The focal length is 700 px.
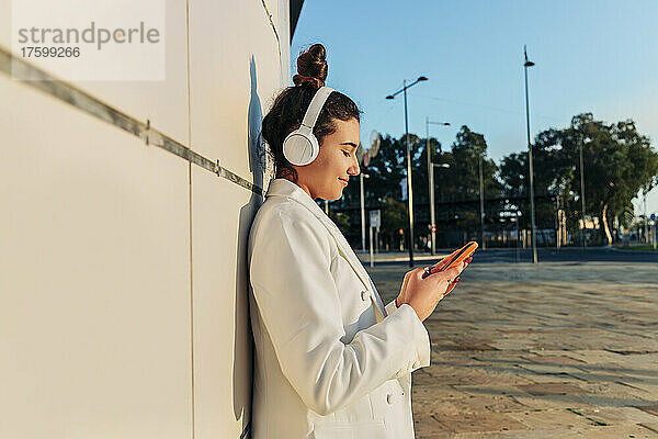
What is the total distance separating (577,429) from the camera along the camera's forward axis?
14.8 ft

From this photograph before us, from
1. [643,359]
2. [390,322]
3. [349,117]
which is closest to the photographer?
[390,322]

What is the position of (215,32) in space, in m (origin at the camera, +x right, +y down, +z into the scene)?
(-0.24, -0.39, 1.47)

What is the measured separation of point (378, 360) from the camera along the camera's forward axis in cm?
155

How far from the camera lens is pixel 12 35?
60 cm

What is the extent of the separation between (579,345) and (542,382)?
2.25 m

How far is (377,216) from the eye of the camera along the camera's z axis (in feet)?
105

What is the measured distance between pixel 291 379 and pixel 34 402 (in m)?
0.91

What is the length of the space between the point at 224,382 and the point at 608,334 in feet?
27.3

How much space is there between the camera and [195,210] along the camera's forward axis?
1242 mm

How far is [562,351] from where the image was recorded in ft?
24.6

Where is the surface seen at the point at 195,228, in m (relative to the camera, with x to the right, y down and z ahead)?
(-0.23, 0.02, 1.23)

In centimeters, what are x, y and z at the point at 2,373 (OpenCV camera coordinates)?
(-27, 13, 57)

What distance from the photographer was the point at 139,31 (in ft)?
2.97

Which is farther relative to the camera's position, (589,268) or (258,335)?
(589,268)

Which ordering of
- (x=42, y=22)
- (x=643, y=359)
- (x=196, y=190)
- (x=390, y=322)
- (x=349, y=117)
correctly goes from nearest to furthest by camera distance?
(x=42, y=22) < (x=196, y=190) < (x=390, y=322) < (x=349, y=117) < (x=643, y=359)

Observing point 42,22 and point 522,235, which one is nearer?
point 42,22

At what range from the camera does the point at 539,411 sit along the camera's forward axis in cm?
500

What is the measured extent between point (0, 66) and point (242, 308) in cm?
125

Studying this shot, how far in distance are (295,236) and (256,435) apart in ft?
1.83

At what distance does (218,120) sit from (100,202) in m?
0.76

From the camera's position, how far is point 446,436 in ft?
14.5
